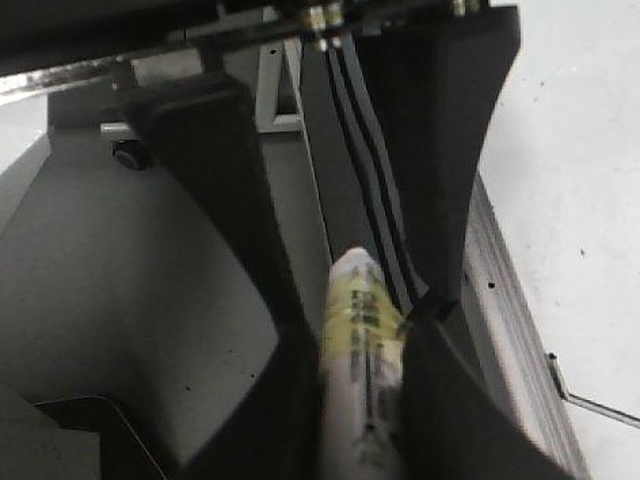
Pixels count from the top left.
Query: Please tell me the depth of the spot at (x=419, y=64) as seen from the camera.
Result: 16.2 cm.
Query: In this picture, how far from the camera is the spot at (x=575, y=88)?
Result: 28.2 cm.
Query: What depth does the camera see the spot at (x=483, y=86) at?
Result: 16.2 cm.
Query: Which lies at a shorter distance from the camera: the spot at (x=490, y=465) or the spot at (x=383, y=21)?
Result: The spot at (x=490, y=465).
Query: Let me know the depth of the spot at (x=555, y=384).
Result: 25.8 cm.
